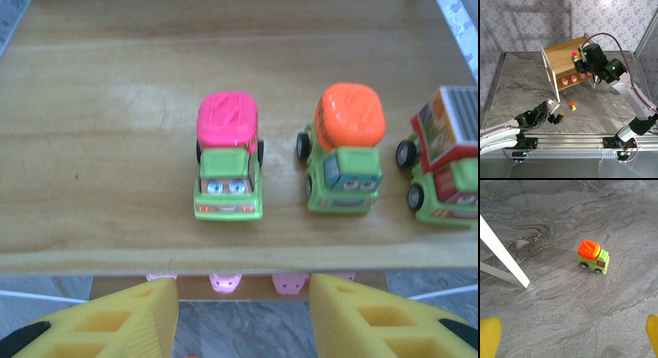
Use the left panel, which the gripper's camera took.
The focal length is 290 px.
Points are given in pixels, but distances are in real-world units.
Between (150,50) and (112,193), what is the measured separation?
100 mm

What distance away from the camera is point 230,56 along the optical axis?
0.594 feet

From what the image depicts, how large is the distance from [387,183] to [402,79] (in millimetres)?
71

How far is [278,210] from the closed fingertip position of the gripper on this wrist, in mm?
49

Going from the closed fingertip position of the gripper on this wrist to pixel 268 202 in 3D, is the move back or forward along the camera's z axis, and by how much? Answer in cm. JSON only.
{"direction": "forward", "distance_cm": 4.4}

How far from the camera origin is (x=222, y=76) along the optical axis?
17.4 cm

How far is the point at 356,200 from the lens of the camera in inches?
4.79

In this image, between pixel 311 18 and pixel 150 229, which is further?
pixel 311 18

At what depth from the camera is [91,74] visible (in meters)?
0.177

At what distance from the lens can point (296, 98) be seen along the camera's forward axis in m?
0.165

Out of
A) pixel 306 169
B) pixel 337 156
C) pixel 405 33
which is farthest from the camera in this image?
pixel 405 33

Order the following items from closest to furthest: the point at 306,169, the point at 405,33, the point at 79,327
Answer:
the point at 79,327 → the point at 306,169 → the point at 405,33

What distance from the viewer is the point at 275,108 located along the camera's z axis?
0.162m

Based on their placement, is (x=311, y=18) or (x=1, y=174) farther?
(x=311, y=18)

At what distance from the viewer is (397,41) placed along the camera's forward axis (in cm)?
18.4

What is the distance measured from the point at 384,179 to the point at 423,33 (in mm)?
116

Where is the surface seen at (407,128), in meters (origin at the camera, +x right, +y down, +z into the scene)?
(0.089, -0.027, 0.153)

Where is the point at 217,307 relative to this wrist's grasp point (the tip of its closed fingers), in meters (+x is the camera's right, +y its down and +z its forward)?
(-0.034, 0.152, 0.331)

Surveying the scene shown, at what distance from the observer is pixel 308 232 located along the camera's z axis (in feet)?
0.427

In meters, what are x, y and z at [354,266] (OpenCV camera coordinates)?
(0.048, 0.037, 0.123)

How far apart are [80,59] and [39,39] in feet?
0.126

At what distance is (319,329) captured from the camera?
0.082 m

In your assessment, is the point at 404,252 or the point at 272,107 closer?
the point at 404,252

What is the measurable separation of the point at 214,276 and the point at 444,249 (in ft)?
0.627

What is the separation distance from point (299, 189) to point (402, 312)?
3.04 inches

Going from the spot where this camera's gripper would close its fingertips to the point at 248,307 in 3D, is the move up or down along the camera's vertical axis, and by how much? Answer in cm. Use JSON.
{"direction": "down", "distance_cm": 15.1}

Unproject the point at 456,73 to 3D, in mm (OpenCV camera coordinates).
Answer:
(127, -62, 170)
